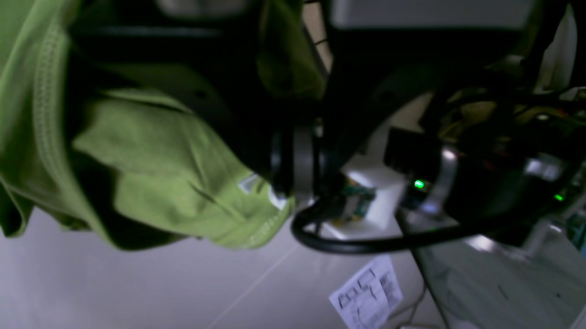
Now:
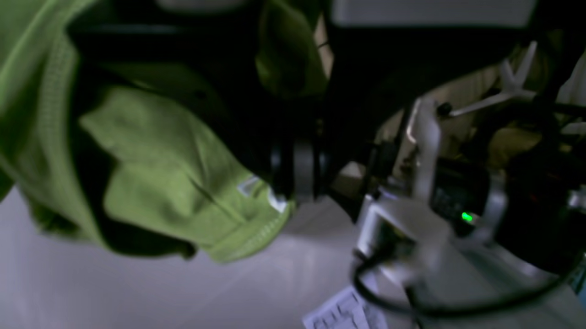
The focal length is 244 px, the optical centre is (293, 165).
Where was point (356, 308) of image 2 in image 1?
[374, 281]
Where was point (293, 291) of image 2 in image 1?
[319, 274]
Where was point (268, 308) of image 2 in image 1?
[299, 291]
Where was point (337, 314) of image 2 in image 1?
[357, 288]
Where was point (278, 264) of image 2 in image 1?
[305, 253]
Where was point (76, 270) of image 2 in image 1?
[138, 280]
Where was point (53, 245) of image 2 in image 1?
[118, 262]
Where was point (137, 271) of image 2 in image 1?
[189, 274]
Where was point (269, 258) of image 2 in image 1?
[297, 248]
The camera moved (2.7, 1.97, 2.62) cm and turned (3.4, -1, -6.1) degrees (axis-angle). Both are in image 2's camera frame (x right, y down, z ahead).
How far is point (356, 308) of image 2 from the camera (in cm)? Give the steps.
Match in image 1: (374, 281)
Lens distortion: small
Without the rotation = (374, 281) rotated by (-3.4, 1, 6.1) degrees = (367, 309)
Parallax in x = 367 - 356 = 11 px
Pixels from centre = 367 - 293 = 74 px
Depth = (focal length * move right - pixels from centre * move ahead) / parallax = (244 * 2.7 - 74 * 2.62) / 11 = (658.8 - 193.88) / 11 = 464.92 / 11 = 42.3 cm
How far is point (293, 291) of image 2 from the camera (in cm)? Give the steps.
Match in image 1: (319, 274)
Lens distortion: small
Without the rotation = (319, 274) rotated by (-3.4, 1, 6.1) degrees = (311, 295)
Parallax in x = 311 - 293 = 18 px
Pixels from centre = 311 - 293 = 18 px
Depth = (focal length * move right - pixels from centre * move ahead) / parallax = (244 * 2.7 - 18 * 2.62) / 18 = (658.8 - 47.16) / 18 = 611.64 / 18 = 34.0 cm
